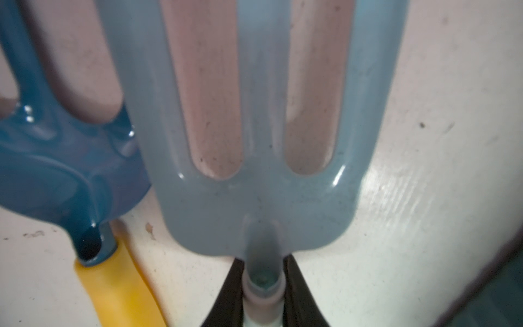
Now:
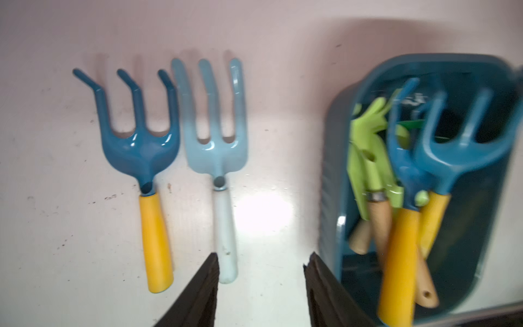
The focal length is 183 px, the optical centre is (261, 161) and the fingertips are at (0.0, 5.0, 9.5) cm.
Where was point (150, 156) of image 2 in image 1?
[89, 171]
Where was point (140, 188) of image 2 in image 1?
[75, 247]
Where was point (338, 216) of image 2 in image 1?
out of view
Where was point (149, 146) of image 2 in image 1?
[81, 142]
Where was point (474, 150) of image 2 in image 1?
out of view
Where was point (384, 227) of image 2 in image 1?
out of view
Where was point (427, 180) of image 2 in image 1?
out of view
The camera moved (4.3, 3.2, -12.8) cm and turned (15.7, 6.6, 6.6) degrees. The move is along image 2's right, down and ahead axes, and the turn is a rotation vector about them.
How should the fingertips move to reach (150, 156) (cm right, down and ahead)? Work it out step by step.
Match in image 1: (89, 171)
Lens distortion: small
Without the rotation = (89, 171) rotated by (-15.7, -6.6, -6.6) degrees = (34, 255)
Parallax in x = 34 - 150 = -116 px
Pixels from centre = 34 - 261 = -227 px
Depth = (focal length * move right - pixels from centre * move ahead) / parallax = (183 * 4.3 - (-227) * (-12.8)) / (-116) = (786.9 - 2905.6) / (-116) = -2118.7 / (-116) = 18.3 cm
Right of the camera = (x - centre x) * depth / focal length = (150 - 261) * 18.3 / 183 = -11.1 cm
Down from the camera = (y - centre y) * depth / focal length = (156 - 161) * 18.3 / 183 = -0.5 cm
From the fingertips = (right, down, depth) - fingertips = (-11.1, -0.5, 18.3) - (0.0, 5.0, 9.5) = (-11.1, -5.5, 8.8) cm
Would the fingertips close on that exact spot? no
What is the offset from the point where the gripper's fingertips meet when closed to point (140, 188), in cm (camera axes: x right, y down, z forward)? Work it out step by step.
Match in image 1: (75, 247)
Lens distortion: small
Without the rotation = (75, 247) rotated by (-15.7, -6.6, -6.6) degrees = (-10, 376)
Parallax in y = 376 - 188 = 188 px
Pixels from centre = 376 - 161 = 215 px
Depth = (focal length * move down - pixels from centre * move ahead) / parallax = (183 * 3.2 - 215 * (-12.8)) / 188 = (585.6 - (-2752)) / 188 = 3337.6 / 188 = 17.8 cm
Right of the camera = (x - centre x) * depth / focal length = (140 - 261) * 17.8 / 183 = -11.8 cm
Down from the camera = (y - centre y) * depth / focal length = (188 - 161) * 17.8 / 183 = 2.6 cm
From the fingertips = (right, down, depth) - fingertips = (-11.8, 2.6, 17.8) - (0.0, 5.0, 9.5) = (-11.8, -2.4, 8.3) cm
Would the fingertips close on that exact spot? no
